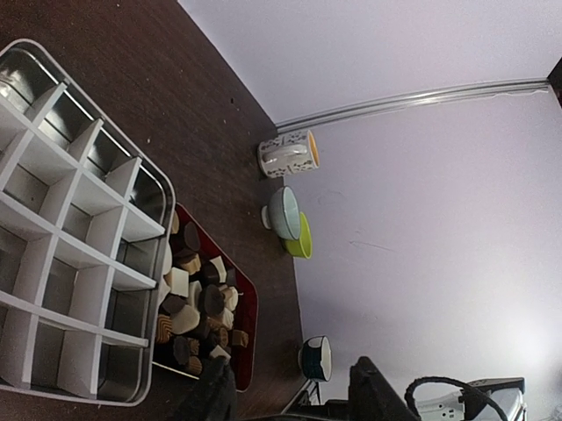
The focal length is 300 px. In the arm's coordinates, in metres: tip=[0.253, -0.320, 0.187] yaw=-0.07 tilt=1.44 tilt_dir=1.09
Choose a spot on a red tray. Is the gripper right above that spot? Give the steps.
Red tray: at (247, 309)
Going straight down, the gripper lands at: (38, 349)
Gap right in the picture ≈ 0.282 m
Gap up in the picture ≈ 0.161 m
Picture right, in the arm's axes = (cos(yaw), sin(yaw)) = (cos(-0.07), sin(-0.07)) = (0.998, -0.070)
Picture up, in the arm's axes = (-sin(yaw), cos(yaw)) = (0.070, 0.998)
Move = gap right · picture right + gap up · picture up = 0.282 · (0.998, -0.070) + 0.161 · (0.070, 0.998) = (0.293, 0.141) m
New position = tip + move = (0.253, -0.320) + (0.293, 0.141) = (0.546, -0.179) m
Distance to move = √(0.293² + 0.141²) = 0.325 m
Lined up (within 0.02 m)? 0.325 ≥ 0.02, so no
